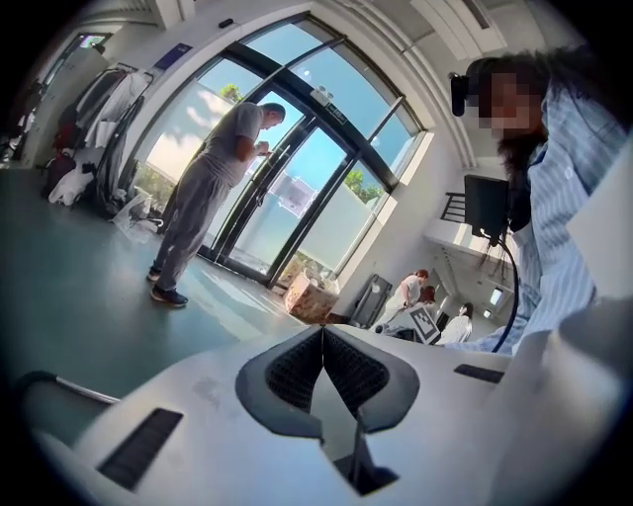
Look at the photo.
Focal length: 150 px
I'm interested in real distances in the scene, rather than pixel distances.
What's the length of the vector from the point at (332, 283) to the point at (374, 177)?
Measured point to point, the point at (332, 283) and the point at (374, 177) are 183 cm apart.
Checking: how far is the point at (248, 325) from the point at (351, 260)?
The vector from the point at (248, 325) to the point at (351, 260) has a length of 171 cm.
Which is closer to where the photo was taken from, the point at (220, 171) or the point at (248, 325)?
Looking at the point at (220, 171) and the point at (248, 325), the camera sits closer to the point at (220, 171).
